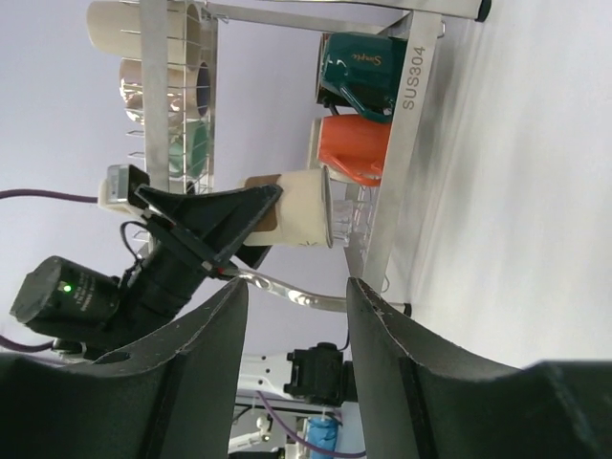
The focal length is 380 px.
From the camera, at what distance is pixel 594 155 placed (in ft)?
0.742

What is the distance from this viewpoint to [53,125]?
2.670ft

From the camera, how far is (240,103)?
811mm

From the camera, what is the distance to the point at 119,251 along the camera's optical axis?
0.881 metres

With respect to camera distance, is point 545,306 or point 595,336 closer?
point 595,336

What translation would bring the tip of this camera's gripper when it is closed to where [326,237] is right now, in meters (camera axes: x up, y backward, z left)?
(0.016, -0.180, -0.022)

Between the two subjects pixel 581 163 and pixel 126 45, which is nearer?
pixel 581 163

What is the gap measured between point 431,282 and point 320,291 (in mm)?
446

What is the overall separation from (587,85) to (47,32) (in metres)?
0.962

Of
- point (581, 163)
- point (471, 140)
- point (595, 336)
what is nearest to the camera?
point (595, 336)

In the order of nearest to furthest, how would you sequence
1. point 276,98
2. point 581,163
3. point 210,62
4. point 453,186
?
point 581,163 → point 453,186 → point 210,62 → point 276,98

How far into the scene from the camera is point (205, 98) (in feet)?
1.915

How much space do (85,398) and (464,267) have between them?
38.6 cm

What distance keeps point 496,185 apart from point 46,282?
383 mm

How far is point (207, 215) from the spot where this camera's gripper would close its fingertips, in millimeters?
191

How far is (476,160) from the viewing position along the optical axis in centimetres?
37.8

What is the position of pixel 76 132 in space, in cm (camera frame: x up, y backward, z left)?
(22.1, -81.7, 50.6)

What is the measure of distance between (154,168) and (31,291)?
0.723ft

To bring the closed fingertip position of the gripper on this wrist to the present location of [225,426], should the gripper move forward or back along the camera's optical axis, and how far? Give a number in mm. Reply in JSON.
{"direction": "back", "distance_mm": 45}

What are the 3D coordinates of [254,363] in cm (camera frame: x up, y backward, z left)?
(-19.8, -56.4, 7.7)

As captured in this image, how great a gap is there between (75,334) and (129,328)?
41 mm

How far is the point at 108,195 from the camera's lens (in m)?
0.345

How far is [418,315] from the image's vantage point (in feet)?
1.627

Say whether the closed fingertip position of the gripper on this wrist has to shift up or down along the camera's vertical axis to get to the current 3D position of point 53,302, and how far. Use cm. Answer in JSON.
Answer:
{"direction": "down", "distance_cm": 3.2}

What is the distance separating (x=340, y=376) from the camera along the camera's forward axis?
558 millimetres

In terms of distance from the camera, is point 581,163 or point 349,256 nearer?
point 581,163

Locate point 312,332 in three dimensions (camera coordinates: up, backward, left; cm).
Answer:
(-24.0, -90.3, -1.6)
